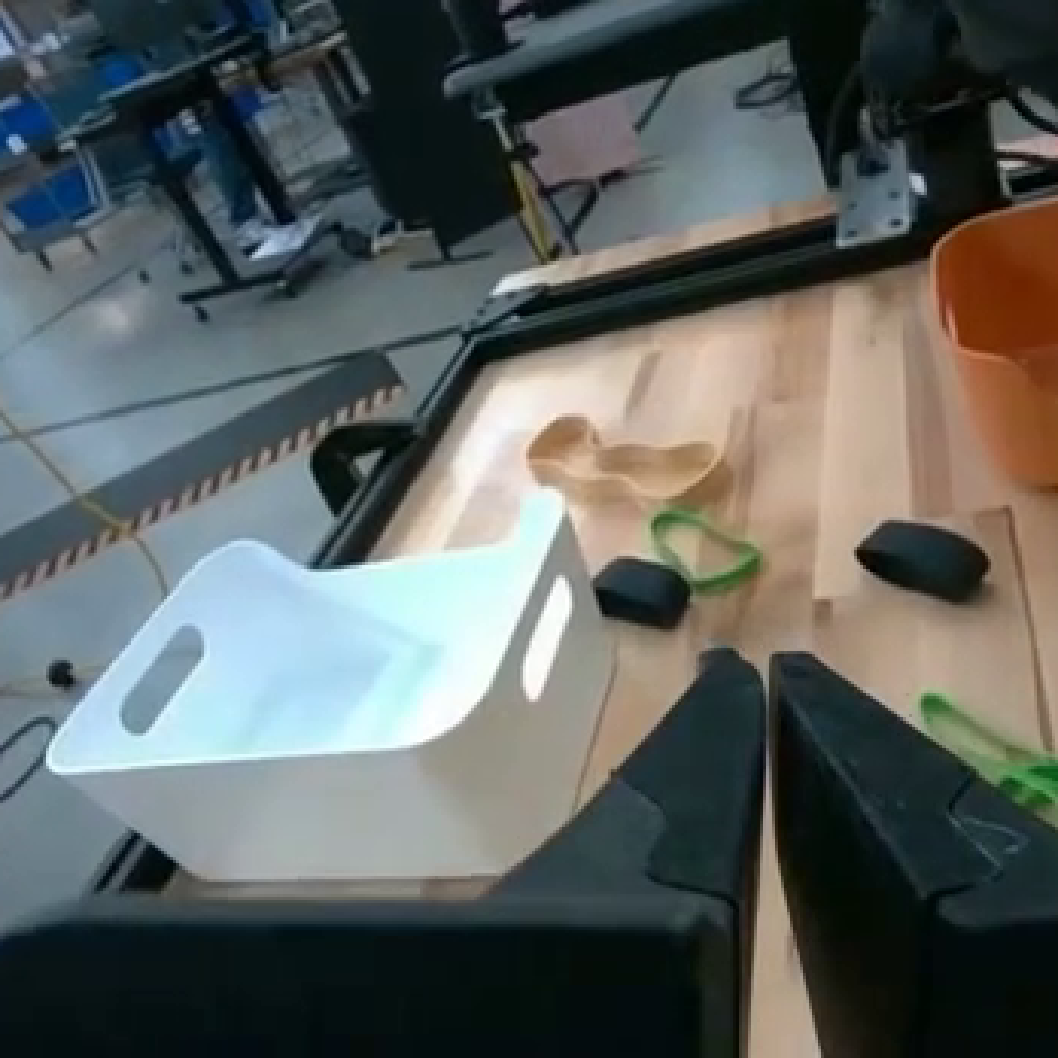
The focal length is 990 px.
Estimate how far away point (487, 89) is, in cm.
101.6
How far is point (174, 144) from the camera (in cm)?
419.6
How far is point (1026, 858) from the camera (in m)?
0.062
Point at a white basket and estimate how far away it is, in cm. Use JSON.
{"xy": [332, 782], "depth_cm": 32.9}
